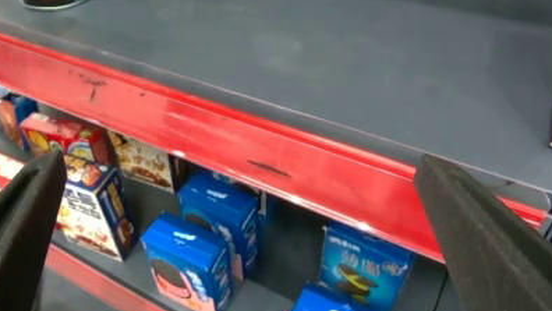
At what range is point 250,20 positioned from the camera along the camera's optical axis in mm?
329

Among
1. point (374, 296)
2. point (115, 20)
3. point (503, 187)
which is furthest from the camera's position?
point (374, 296)

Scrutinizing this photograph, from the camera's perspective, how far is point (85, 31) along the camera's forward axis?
1.058ft

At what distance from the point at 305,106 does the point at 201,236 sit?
1.010 feet

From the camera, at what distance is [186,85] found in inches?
11.06

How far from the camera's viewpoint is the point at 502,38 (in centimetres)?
30.7

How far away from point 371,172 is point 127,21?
0.21 m

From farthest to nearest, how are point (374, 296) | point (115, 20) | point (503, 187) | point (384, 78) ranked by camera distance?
1. point (374, 296)
2. point (115, 20)
3. point (384, 78)
4. point (503, 187)

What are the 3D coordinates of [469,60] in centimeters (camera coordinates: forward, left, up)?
(29.1, -11.3, 5.6)

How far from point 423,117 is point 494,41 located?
91mm

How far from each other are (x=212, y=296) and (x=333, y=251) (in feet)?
0.50

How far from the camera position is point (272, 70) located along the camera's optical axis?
28.6cm

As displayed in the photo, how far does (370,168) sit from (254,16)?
6.10 inches

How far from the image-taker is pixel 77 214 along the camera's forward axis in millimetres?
596

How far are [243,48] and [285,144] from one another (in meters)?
0.09

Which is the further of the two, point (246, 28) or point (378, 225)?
point (246, 28)

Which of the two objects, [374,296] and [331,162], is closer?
[331,162]

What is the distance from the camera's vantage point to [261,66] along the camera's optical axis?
0.29 metres

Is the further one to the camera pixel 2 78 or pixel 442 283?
pixel 442 283

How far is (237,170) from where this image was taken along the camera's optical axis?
277 mm

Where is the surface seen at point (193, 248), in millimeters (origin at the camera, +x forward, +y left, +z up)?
(511, 95, -107)

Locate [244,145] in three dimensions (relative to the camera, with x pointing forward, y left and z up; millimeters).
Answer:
(268, 19, 5)

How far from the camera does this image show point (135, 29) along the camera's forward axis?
32.2cm
